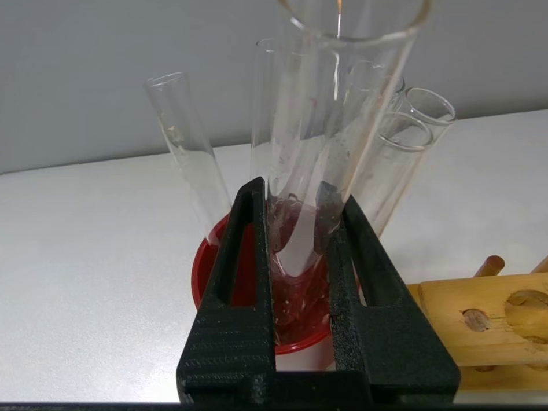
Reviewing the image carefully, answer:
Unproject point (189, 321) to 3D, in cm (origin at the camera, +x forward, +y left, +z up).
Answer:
(26.9, 6.1, -8.4)

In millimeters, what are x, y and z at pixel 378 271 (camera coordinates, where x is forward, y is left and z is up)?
(92, -25, -16)

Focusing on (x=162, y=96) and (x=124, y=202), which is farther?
(x=124, y=202)

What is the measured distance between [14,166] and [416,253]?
0.407 m

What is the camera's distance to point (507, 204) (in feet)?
0.926

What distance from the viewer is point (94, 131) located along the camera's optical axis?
35.2 centimetres

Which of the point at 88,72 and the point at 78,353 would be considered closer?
the point at 78,353

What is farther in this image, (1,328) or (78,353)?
(1,328)

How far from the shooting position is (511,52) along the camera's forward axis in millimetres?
298

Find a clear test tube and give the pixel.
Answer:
(333, 102)

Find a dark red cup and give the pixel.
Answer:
(206, 268)

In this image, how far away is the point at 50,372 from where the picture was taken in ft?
0.862

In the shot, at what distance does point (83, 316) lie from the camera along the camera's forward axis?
11.19 inches

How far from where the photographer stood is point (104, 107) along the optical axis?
330 mm

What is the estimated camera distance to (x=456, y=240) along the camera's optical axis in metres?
0.272

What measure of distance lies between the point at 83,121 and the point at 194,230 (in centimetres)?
15.1

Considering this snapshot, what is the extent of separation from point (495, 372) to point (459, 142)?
0.615 ft

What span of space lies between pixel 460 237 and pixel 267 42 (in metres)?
0.203

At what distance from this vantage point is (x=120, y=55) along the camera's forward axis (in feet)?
0.948
